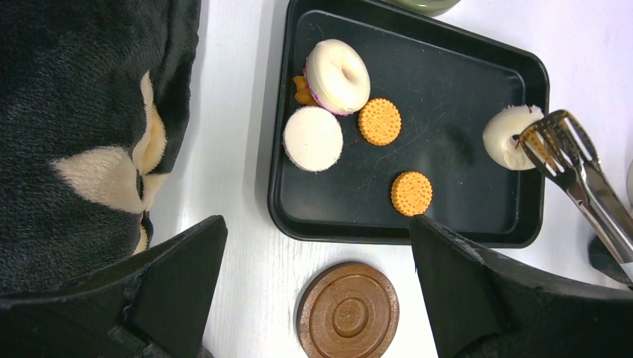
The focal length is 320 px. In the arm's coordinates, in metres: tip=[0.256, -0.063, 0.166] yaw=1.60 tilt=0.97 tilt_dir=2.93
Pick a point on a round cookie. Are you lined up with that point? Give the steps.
Round cookie: pixel (378, 118)
Where the gripper would land, going straight down: (266, 208)
Error right in the image ≈ 0.117 m
Error up in the image ≈ 0.089 m
Image right, in the arm's axes = (cos(yaw), sin(yaw)) = (cos(1.60), sin(1.60)) = (-0.029, 1.000)
Image up, in the arm's axes = (-sin(yaw), cos(yaw)) = (-1.000, -0.029)
Move = error right · image right + error up · image up = 0.117 · (-0.029, 1.000) + 0.089 · (-1.000, -0.029) = (-0.092, 0.114) m
Goal = tip + move = (0.256, -0.063) + (-0.092, 0.114) = (0.164, 0.051) m
Distance to move = √((-0.092)² + 0.114²) = 0.146 m
Lined up (within 0.02 m)? 0.146 ≥ 0.02, so no
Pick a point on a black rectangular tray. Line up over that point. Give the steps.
Black rectangular tray: pixel (451, 76)
Where the gripper would land, going straight down: (266, 208)
Error right in the image ≈ 0.222 m
Error up in the image ≈ 0.151 m
Image right, in the arm's axes = (cos(yaw), sin(yaw)) = (cos(1.60), sin(1.60)) = (-0.029, 1.000)
Image up, in the arm's axes = (-sin(yaw), cos(yaw)) = (-1.000, -0.029)
Move = error right · image right + error up · image up = 0.222 · (-0.029, 1.000) + 0.151 · (-1.000, -0.029) = (-0.157, 0.218) m
Goal = tip + move = (0.256, -0.063) + (-0.157, 0.218) = (0.099, 0.155) m
Distance to move = √((-0.157)² + 0.218²) = 0.269 m
Lined up already (within 0.02 m)? 0.269 ≥ 0.02, so no
